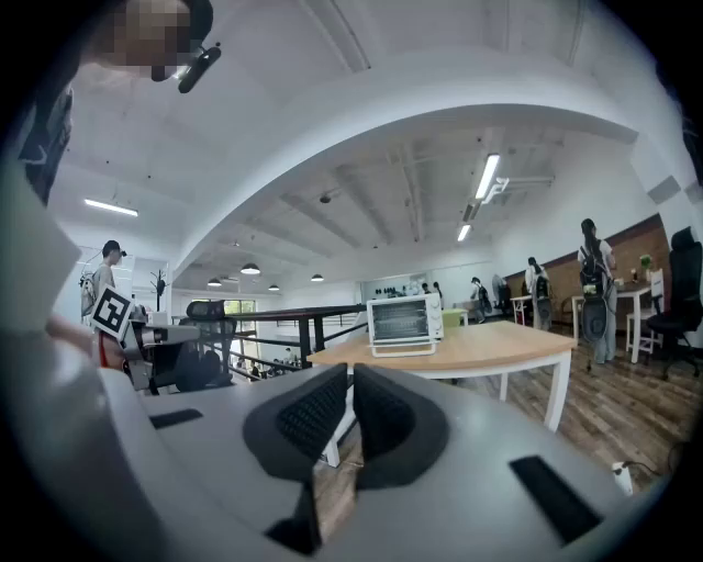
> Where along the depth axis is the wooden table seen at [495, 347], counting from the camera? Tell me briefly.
Looks like 55 centimetres.
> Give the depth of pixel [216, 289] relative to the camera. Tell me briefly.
It's 548 centimetres away.
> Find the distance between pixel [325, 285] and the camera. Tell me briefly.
Estimated at 661 centimetres.
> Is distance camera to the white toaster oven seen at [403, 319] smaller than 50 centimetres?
No.
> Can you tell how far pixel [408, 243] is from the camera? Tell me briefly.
I'd estimate 625 centimetres.
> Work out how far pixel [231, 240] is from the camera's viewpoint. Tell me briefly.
The camera is 452 centimetres from pixel [231, 240].
